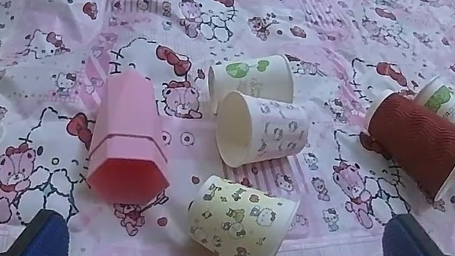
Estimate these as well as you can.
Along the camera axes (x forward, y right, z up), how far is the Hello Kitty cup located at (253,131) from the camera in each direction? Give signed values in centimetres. [32.4, 2.6, -2.0]
